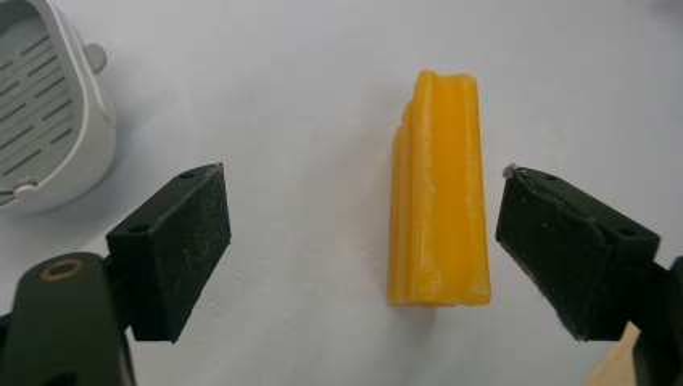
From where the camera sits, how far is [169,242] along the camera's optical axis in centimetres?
7.4

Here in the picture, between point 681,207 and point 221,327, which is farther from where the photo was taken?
point 681,207

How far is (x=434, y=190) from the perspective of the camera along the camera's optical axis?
145mm

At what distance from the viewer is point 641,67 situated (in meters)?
0.258

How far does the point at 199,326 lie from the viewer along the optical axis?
188mm

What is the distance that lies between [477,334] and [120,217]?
217mm

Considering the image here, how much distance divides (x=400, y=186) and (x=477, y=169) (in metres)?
0.046

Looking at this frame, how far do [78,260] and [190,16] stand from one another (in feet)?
0.818

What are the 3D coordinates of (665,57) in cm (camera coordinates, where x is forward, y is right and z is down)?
(26.2, 24.3, -10.3)

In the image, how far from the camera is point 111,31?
254 mm

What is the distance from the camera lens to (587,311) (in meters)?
0.072

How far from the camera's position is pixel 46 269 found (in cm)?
6.6

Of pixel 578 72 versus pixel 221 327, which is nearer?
pixel 221 327

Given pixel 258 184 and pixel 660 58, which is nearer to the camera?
pixel 258 184

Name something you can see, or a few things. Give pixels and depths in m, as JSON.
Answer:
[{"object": "yellow bar", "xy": [439, 194], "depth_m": 0.145}]

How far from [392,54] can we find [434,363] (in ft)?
0.667

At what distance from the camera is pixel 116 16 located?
0.847 ft

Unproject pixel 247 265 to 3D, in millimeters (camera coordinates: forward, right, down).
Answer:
(200, -54, 42)
